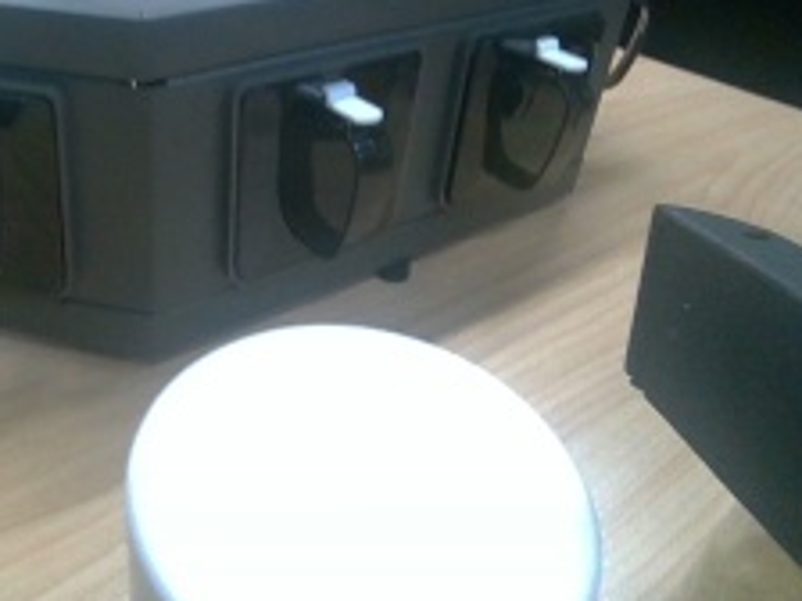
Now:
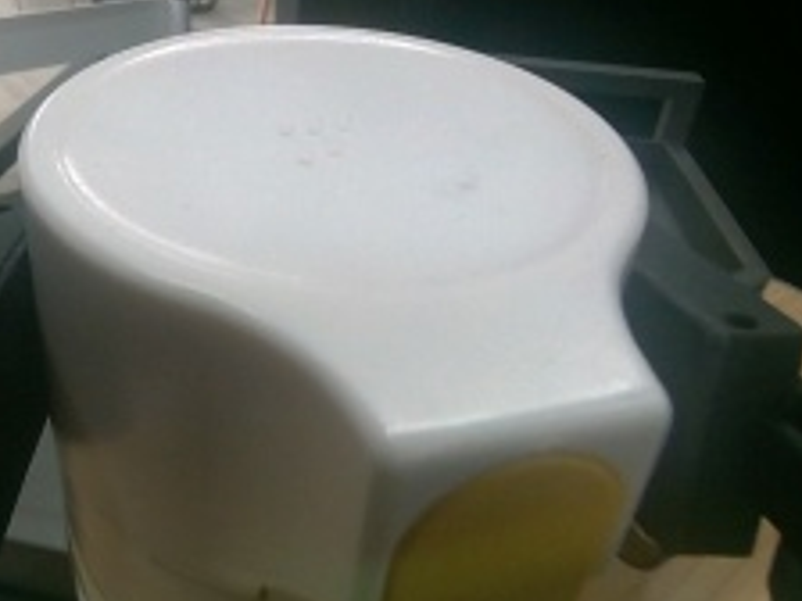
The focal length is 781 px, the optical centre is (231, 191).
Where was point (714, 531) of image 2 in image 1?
on the gripper
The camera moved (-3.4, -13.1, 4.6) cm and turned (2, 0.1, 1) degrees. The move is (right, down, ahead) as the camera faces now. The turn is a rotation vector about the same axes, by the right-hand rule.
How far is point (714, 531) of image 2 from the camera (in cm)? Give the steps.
Same point in image 1: it moves with the camera, so can't triangulate
Depth by eye ~ 7.3 cm
